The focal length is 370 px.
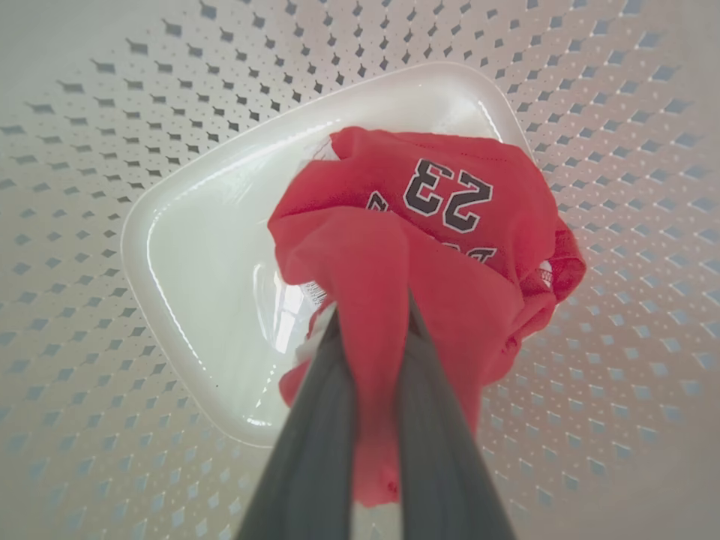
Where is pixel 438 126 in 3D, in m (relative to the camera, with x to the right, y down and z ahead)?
(0.047, -0.087, 0.219)

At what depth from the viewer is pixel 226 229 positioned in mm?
241

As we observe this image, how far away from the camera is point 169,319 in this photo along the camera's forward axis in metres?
0.235

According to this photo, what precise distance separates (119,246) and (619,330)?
10.90 inches

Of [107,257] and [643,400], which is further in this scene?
[107,257]

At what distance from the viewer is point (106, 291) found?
19.9cm

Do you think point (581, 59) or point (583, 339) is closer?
point (581, 59)

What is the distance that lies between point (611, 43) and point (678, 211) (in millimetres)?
77

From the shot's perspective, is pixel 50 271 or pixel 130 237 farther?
pixel 130 237

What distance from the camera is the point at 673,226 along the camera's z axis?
0.153 metres

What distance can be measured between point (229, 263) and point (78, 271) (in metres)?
0.080

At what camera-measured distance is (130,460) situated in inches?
6.92

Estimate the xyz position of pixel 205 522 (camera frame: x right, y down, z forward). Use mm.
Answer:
(-76, 124, 186)

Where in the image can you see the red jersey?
(447, 187)

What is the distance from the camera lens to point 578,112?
6.95 inches

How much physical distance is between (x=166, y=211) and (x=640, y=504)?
0.276 m

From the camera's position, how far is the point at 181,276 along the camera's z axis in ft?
0.794

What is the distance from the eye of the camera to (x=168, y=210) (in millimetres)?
232
